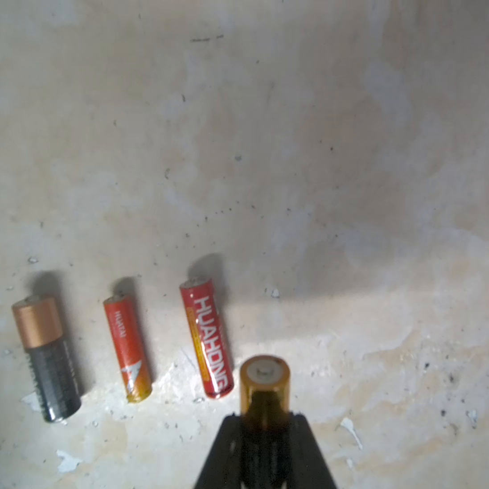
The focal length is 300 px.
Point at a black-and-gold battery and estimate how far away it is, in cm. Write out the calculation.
Location: (264, 372)
Opposite edges: (242, 440), (286, 440)
Apparent size = 286 − 242 = 44 px
Real size ≈ 1.2 cm
Distance from the camera = focal length × real size ÷ apparent size = 300 × 1.2 ÷ 44 = 8.2 cm
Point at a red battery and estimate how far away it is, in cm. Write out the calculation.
Location: (196, 290)
Opposite edges: (194, 278), (223, 395)
Apparent size = √((223 − 194)² + (395 − 278)²) = 121 px
Real size ≈ 4.8 cm
Distance from the camera = focal length × real size ÷ apparent size = 300 × 4.8 ÷ 121 = 11.9 cm
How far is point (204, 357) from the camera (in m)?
0.12
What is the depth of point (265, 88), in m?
0.12
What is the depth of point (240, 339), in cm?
13.5
